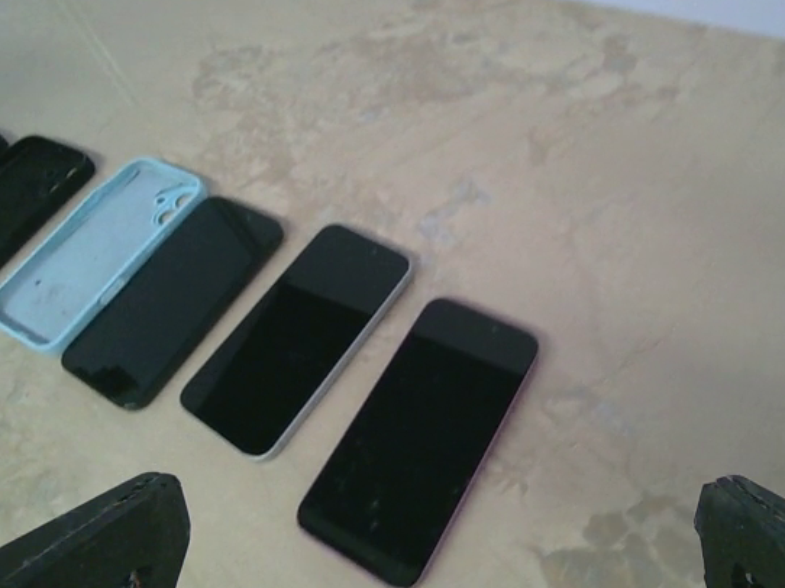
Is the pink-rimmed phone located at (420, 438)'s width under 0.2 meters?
Yes

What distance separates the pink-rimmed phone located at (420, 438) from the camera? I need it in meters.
Around 0.288 meters

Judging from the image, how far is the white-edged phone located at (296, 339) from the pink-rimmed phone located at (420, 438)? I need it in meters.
Around 0.095 meters

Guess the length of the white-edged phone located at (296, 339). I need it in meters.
Around 0.143 meters

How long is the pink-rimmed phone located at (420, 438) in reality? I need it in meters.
Around 0.144 meters

